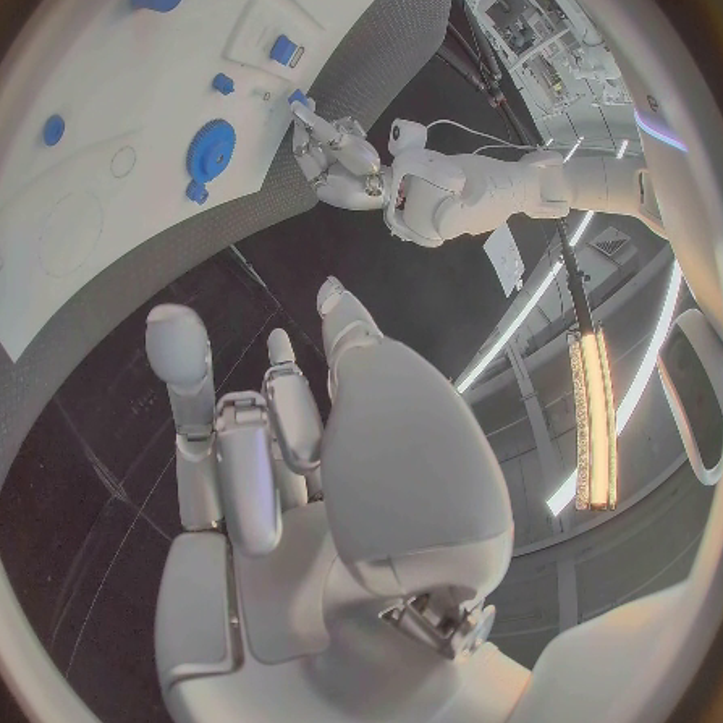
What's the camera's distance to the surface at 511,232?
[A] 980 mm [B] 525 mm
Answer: A
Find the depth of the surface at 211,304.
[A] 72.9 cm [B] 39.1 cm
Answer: A
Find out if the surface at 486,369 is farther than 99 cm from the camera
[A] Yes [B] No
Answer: A
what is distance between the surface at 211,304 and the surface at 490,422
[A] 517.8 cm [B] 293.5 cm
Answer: B
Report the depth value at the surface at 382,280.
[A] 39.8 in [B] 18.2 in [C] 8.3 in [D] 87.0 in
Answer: A
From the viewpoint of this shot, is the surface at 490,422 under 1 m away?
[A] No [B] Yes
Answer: A
